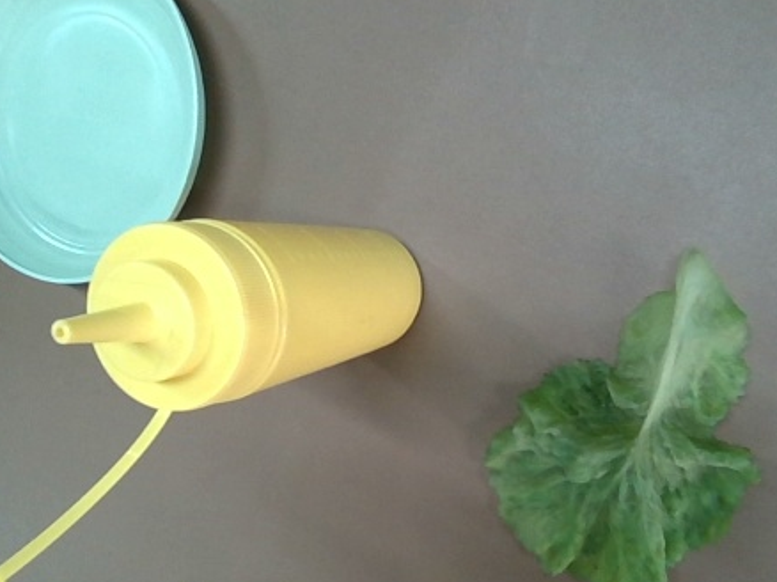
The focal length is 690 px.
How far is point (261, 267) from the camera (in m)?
0.22
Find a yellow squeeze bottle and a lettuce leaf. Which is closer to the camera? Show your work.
Yellow squeeze bottle: at (206, 309), depth: about 21.0 cm
Lettuce leaf: at (612, 476), depth: about 33.0 cm
Comparison: 21.0 < 33.0
Closer: yellow squeeze bottle
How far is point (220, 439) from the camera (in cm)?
41.9
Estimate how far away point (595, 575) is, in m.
0.35
